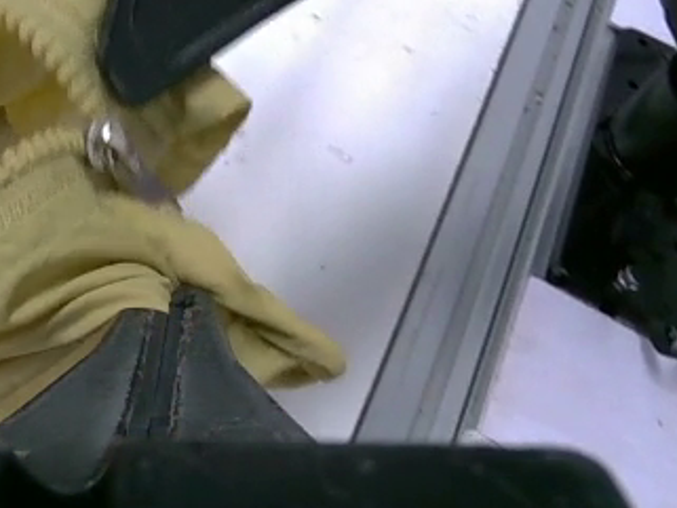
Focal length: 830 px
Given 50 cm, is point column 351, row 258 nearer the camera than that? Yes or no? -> yes
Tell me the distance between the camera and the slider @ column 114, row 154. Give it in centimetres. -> 15.5
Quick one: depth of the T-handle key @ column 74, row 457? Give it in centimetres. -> no T-handle key in this image
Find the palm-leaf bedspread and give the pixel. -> no palm-leaf bedspread visible
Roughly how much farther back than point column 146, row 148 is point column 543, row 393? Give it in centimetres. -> 23.4
